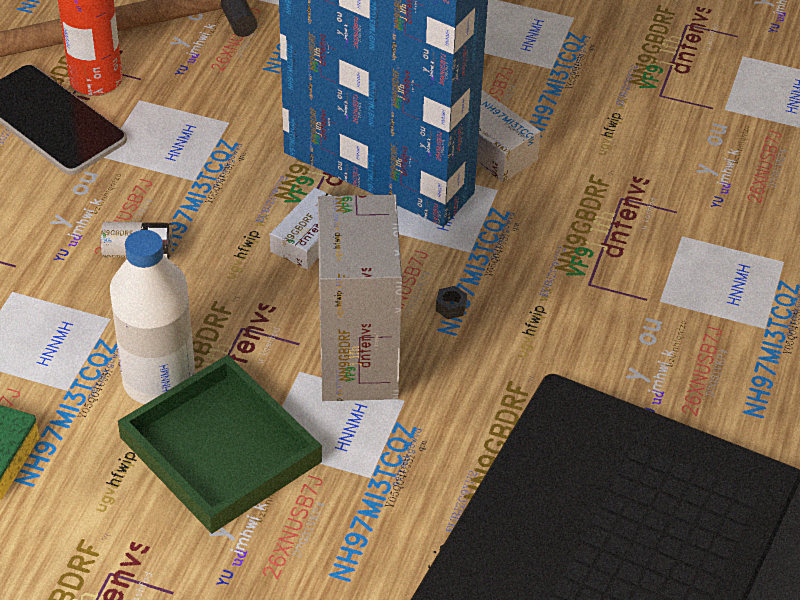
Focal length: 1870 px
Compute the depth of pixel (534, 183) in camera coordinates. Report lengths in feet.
5.9

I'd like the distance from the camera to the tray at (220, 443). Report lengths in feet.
5.2

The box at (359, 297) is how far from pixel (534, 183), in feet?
1.1

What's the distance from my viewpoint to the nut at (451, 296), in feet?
5.5

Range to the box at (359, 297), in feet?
5.0

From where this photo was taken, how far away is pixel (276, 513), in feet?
5.0

